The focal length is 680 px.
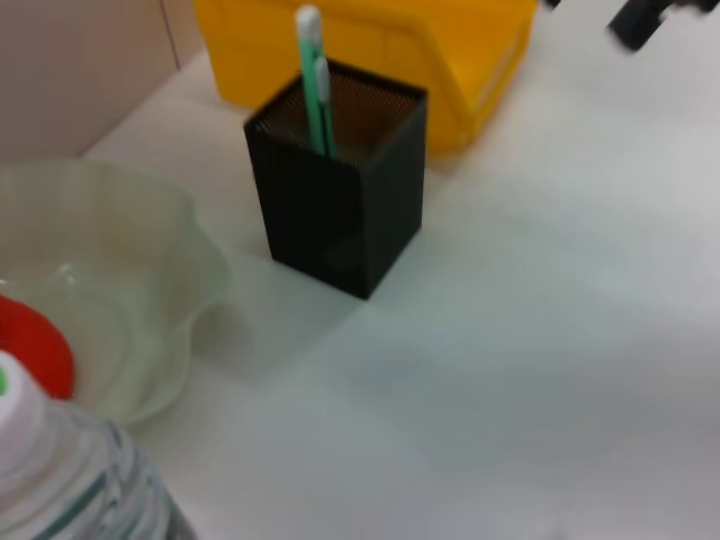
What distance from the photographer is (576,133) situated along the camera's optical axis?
0.498 meters

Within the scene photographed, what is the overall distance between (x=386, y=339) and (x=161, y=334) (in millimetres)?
130

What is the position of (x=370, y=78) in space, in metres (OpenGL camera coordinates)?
(0.010, 0.106, -0.375)

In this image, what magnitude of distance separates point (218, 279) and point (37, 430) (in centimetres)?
18.3

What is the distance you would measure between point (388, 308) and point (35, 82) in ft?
0.893

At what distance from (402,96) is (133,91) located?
0.847ft

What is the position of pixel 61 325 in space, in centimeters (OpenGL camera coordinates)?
(-17.1, -3.1, -40.7)

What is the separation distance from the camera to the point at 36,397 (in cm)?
18.8

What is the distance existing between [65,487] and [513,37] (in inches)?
16.21

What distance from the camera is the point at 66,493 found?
20.2cm

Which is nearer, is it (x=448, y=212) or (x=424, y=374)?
(x=424, y=374)

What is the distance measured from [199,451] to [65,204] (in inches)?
6.92

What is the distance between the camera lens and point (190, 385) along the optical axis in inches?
14.92

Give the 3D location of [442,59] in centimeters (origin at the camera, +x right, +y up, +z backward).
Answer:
(5.3, 12.7, -40.9)

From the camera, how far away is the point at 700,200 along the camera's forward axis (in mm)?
448

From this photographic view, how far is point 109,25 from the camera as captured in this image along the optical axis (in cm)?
48.8

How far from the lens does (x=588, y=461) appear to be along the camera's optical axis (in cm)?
33.9

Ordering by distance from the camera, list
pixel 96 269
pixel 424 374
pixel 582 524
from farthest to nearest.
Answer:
pixel 96 269 → pixel 424 374 → pixel 582 524

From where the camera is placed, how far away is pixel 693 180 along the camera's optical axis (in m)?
0.460

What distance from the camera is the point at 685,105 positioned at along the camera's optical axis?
20.17 inches

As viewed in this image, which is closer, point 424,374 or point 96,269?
point 424,374

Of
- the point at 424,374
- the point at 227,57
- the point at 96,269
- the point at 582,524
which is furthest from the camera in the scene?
the point at 227,57

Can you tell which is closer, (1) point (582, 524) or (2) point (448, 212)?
(1) point (582, 524)
